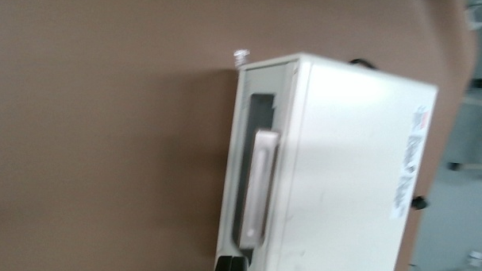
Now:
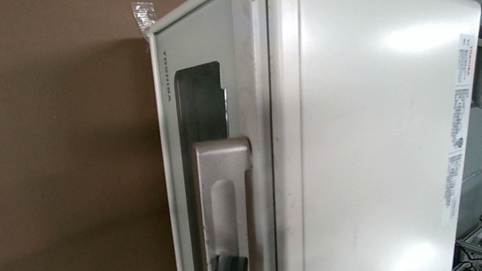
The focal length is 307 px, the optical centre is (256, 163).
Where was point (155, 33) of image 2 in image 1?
[245, 70]
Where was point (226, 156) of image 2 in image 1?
[268, 138]
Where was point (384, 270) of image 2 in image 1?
[339, 226]
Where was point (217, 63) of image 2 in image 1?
[273, 95]
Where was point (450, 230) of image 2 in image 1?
[398, 224]
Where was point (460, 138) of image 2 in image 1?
[412, 166]
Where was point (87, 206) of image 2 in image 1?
[181, 159]
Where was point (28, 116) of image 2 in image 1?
[168, 101]
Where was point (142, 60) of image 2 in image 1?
[233, 82]
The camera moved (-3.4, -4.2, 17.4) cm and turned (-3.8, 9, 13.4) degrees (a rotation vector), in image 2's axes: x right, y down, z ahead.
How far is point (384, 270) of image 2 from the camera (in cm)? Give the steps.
Same point in image 1: (339, 226)
Lens distortion: small
Without the rotation = (339, 226) rotated by (3.8, -9, -13.4) degrees = (298, 189)
Shift in x = 298 − 384 = -86 px
Pixels from centre = 298 − 256 = 42 px
Depth = (focal length × move right − pixels from centre × move ahead) ÷ shift = (307 × (-3.4) − 42 × 17.4) ÷ (-86) = (-1043.8 − 730.8) ÷ (-86) = -1774.6 ÷ (-86) = 20.6 cm
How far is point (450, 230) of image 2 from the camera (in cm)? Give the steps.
Same point in image 1: (398, 224)
Lens distortion: small
Without the rotation = (398, 224) rotated by (3.8, -9, -13.4) degrees = (350, 174)
Shift in x = 350 − 450 = -100 px
Pixels from centre = 350 − 256 = 94 px
Depth = (focal length × move right − pixels from centre × move ahead) ÷ shift = (307 × (-3.4) − 94 × 17.4) ÷ (-100) = (-1043.8 − 1635.6) ÷ (-100) = -2679.4 ÷ (-100) = 26.8 cm
